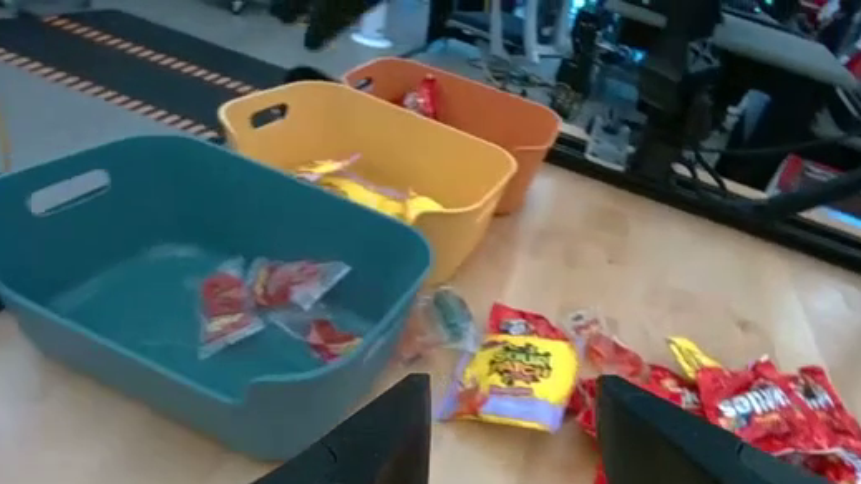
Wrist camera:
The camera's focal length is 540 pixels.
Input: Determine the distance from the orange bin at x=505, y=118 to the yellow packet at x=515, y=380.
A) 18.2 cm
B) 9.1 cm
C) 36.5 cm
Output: C)
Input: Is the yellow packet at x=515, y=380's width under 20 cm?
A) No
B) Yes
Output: B)
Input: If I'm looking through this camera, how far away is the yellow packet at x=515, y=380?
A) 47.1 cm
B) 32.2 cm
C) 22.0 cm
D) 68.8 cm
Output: B)
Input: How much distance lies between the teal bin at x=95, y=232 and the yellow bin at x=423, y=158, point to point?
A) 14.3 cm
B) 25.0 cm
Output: B)
